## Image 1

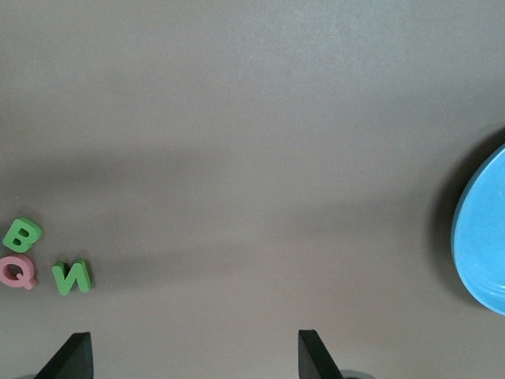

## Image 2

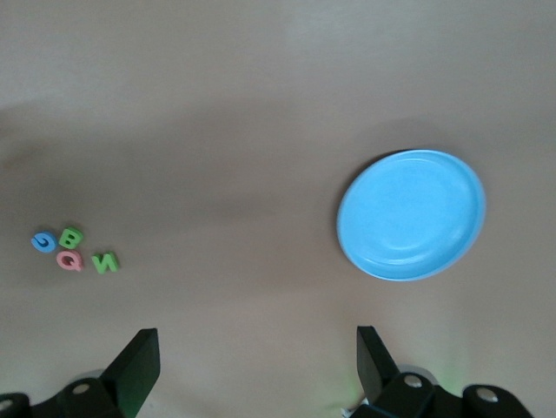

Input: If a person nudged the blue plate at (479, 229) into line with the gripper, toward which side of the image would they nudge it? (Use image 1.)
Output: left
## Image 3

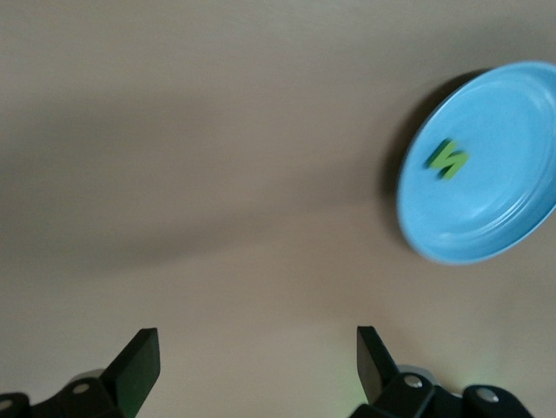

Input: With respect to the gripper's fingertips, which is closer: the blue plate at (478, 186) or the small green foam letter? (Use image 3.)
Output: the small green foam letter
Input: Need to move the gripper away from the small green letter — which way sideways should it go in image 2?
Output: right
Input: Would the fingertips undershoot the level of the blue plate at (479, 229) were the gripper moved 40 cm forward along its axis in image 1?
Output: no
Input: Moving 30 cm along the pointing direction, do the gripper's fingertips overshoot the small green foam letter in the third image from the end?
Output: yes
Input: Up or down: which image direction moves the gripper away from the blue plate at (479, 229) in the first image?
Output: down
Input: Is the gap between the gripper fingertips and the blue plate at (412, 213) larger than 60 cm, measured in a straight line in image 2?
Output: no
